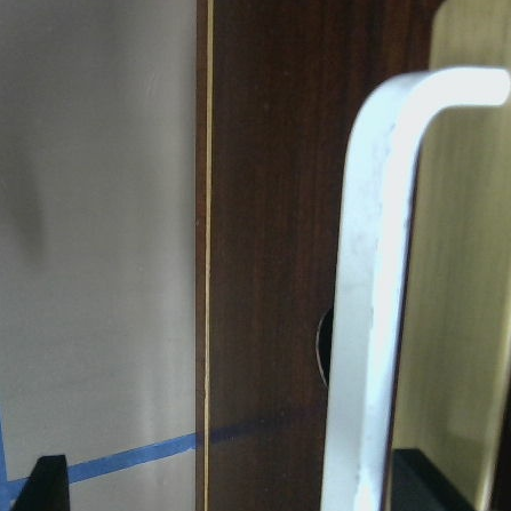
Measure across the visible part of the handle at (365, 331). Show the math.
Real size: about 9.8 cm
Edges: (322, 480), (443, 68)
Size in pixels = sqrt((443 - 322)^2 + (480 - 68)^2) = 429 px
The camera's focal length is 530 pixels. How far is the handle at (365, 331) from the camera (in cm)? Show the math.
Distance = focal length * real size / size in pixels = 530 * 9.8 / 429 = 12.1 cm
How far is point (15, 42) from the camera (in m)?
0.214
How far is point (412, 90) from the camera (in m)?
0.104
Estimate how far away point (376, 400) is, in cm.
11.9
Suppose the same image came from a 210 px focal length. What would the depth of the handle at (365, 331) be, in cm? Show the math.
Distance = focal length * real size / size in pixels = 210 * 9.8 / 429 = 4.8 cm
